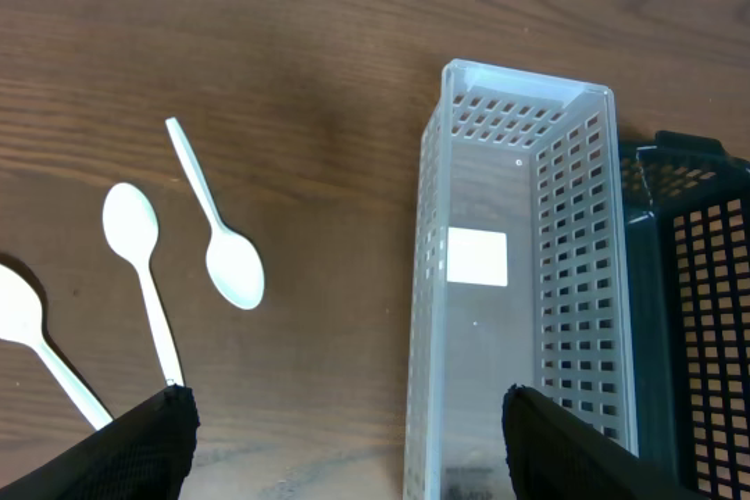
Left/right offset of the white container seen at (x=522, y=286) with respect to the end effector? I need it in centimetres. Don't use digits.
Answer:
right: fifteen centimetres
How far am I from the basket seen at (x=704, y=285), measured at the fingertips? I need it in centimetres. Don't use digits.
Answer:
thirty-nine centimetres
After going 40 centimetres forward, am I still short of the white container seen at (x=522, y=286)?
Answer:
no
